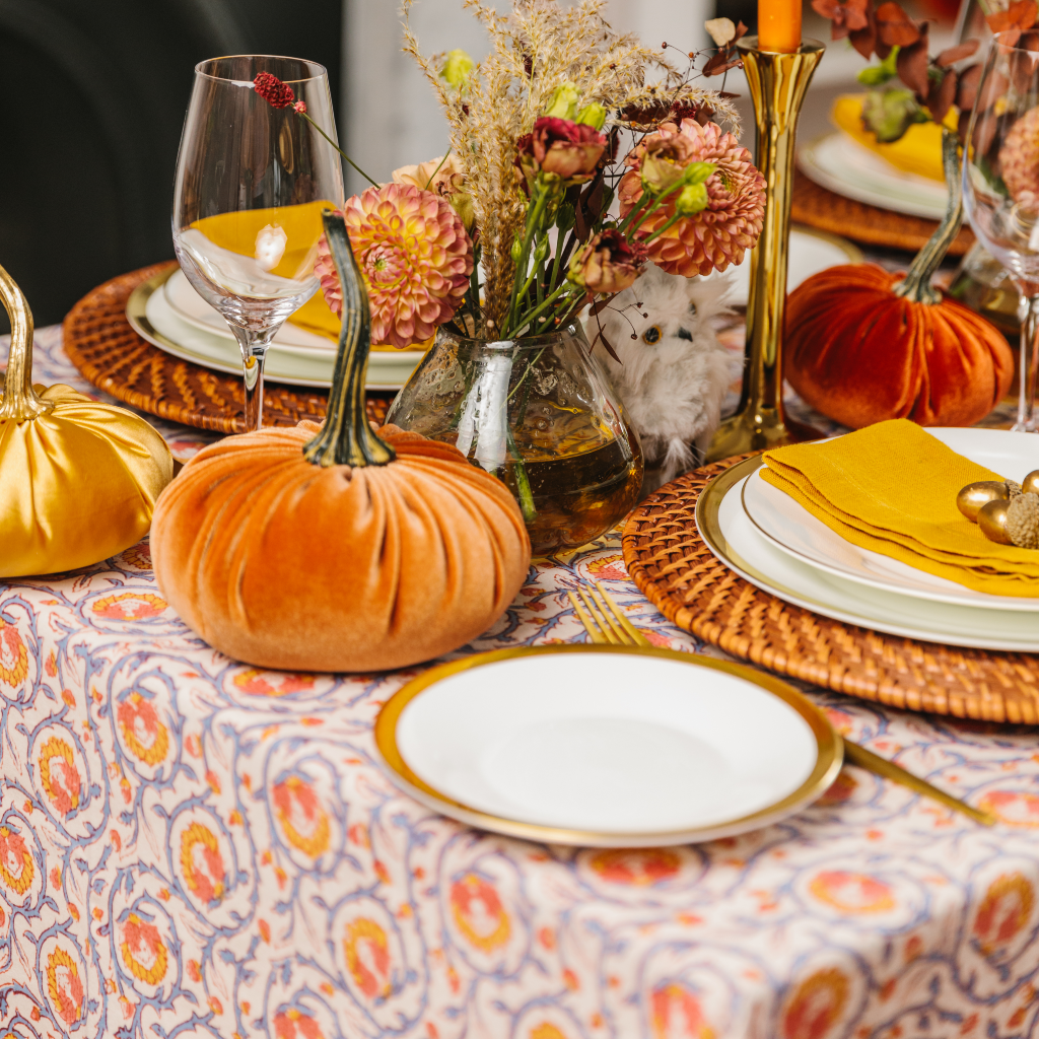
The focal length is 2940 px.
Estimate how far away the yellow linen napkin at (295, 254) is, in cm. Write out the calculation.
Edges: (189, 226), (322, 226)
True size ≈ 6.5 cm
Apparent size = 322 - 189 = 133 px
Distance from the camera = focal length * true size / apparent size = 2940 * 6.5 / 133 = 143.7 cm
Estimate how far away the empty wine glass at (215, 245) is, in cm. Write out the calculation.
Edges: (274, 55), (246, 429)
True size ≈ 18.4 cm
Apparent size = sqrt((274 - 246)^2 + (429 - 55)^2) = 375 px
Distance from the camera = focal length * true size / apparent size = 2940 * 18.4 / 375 = 144.3 cm
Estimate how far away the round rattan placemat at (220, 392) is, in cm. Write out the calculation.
Edges: (129, 273), (380, 423)
True size ≈ 16.3 cm
Apparent size = sqrt((380 - 129)^2 + (423 - 273)^2) = 292 px
Distance from the camera = focal length * true size / apparent size = 2940 * 16.3 / 292 = 164.1 cm
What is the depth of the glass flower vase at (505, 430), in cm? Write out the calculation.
Edges: (437, 330), (633, 505)
True size ≈ 13.1 cm
Apparent size = sqrt((633 - 437)^2 + (505 - 330)^2) = 263 px
Distance from the camera = focal length * true size / apparent size = 2940 * 13.1 / 263 = 146.4 cm
